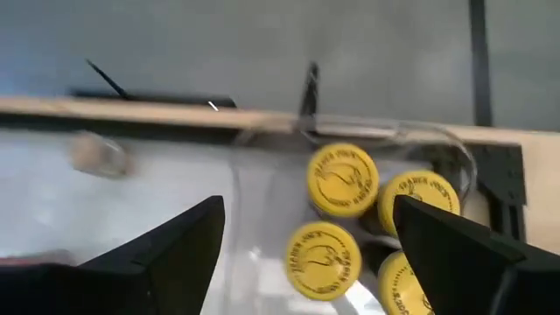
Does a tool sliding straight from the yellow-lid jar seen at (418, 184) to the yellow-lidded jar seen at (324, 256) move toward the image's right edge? no
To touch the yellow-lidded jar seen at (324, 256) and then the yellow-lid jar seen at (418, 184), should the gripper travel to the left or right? right
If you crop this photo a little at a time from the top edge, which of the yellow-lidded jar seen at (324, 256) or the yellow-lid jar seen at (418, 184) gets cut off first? the yellow-lid jar
